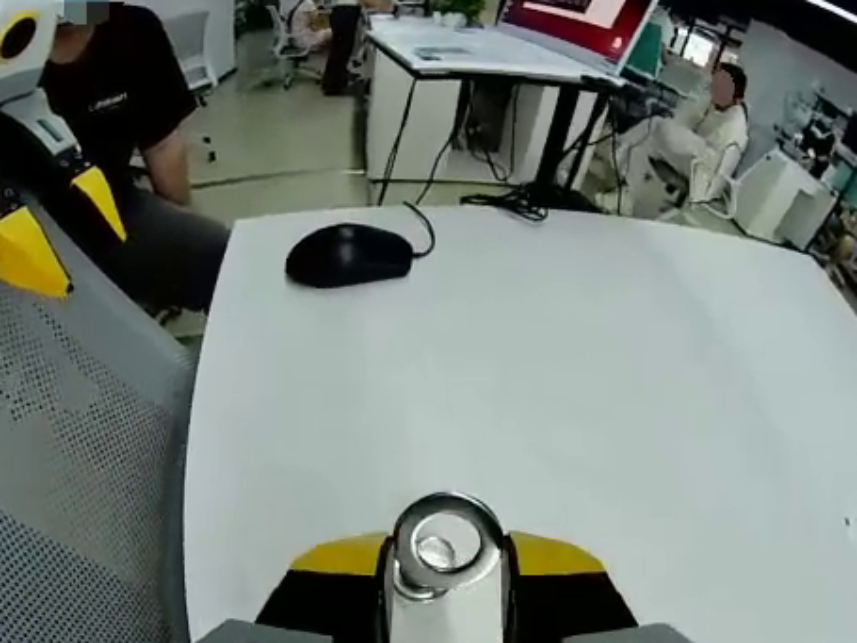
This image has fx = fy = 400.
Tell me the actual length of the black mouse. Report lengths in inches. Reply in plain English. The estimated length of the black mouse is 4.4 in.
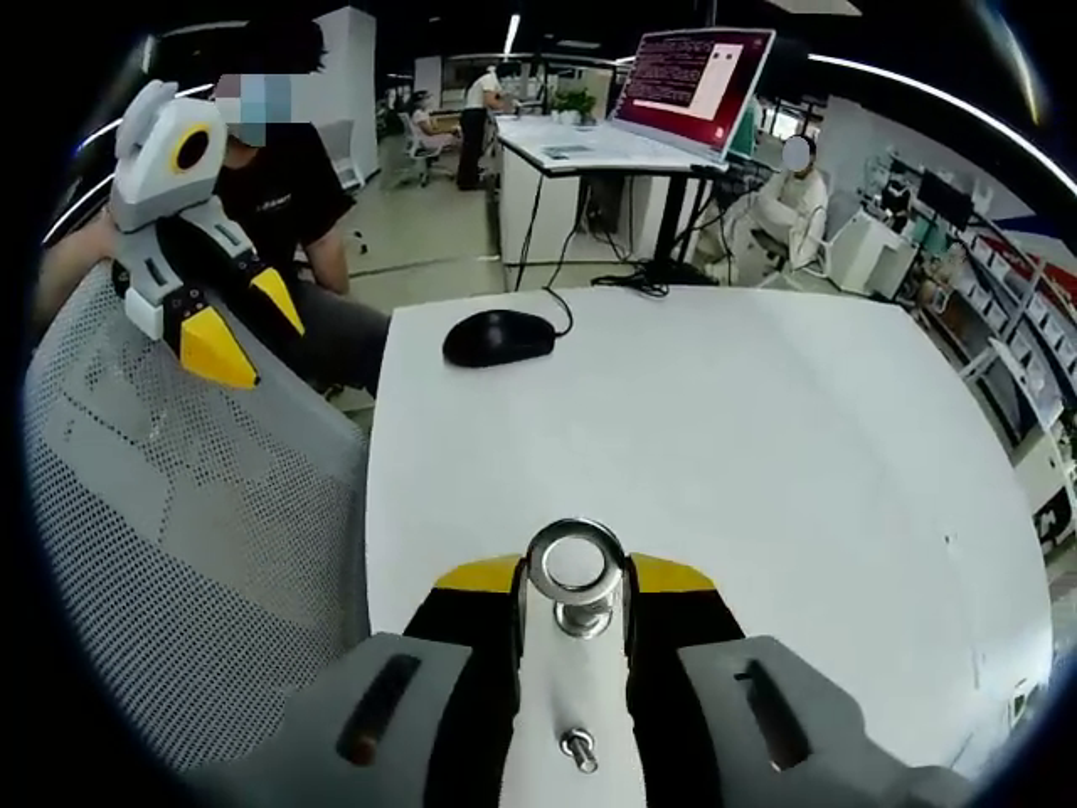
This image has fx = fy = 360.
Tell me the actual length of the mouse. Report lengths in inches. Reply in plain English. The estimated length of the mouse is 4.3 in.
